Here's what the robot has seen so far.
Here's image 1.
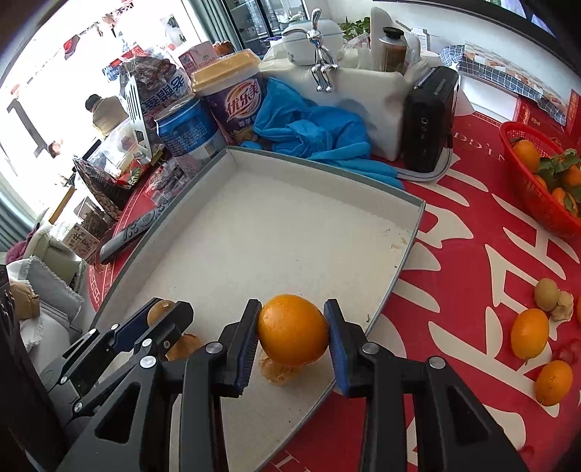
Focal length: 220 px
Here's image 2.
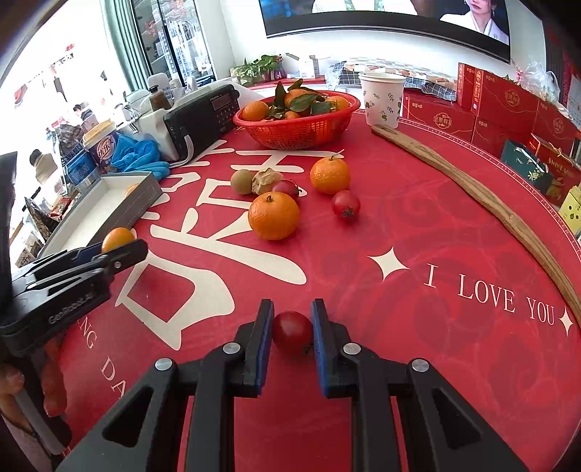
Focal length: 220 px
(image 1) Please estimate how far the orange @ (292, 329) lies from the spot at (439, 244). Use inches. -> About 5.4 inches.
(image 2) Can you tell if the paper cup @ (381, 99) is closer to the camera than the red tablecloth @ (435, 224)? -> no
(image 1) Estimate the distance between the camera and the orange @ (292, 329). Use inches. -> 3.7 inches, roughly.
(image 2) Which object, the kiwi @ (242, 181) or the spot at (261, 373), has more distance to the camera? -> The kiwi @ (242, 181) is the more distant one.
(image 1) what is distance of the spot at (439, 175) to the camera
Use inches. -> 7.3 inches, roughly.
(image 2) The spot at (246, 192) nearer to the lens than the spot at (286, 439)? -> no
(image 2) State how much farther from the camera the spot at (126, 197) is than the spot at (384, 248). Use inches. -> It's 2.1 inches farther away.
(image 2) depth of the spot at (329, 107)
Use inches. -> I'd estimate 8.8 inches.
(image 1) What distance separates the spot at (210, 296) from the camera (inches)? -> Its depth is about 6.9 inches.
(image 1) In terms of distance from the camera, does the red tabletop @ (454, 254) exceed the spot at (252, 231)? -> no
